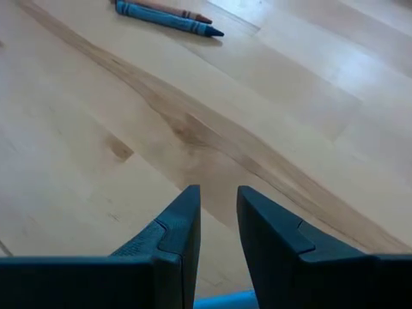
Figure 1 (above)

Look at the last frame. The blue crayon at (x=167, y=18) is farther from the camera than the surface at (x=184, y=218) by 5.8 inches.
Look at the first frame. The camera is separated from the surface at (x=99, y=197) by 6.4 inches.
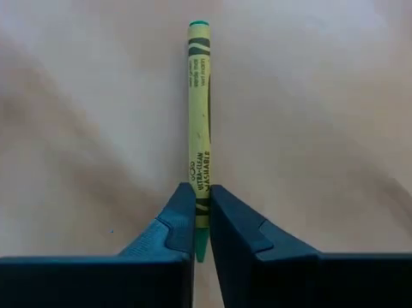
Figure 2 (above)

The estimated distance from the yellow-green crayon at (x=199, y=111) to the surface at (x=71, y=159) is 2.3 inches.
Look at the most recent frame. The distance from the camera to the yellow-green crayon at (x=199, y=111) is 4.1 inches.
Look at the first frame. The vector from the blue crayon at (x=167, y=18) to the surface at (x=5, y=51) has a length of 5.0 inches.
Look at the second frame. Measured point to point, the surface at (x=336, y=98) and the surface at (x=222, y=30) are 2.2 inches apart.
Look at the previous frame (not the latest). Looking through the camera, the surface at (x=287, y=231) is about 2.8 inches away.
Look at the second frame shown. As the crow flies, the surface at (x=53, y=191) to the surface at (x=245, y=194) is 3.2 inches.
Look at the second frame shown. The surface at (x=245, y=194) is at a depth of 4.7 inches.
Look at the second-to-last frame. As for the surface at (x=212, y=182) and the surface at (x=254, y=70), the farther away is the surface at (x=254, y=70).
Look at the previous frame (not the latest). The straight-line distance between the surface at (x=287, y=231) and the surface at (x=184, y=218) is 1.1 inches.
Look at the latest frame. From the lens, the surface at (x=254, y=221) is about 3.0 inches away.
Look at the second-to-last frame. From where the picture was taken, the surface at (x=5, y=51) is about 8.3 inches away.
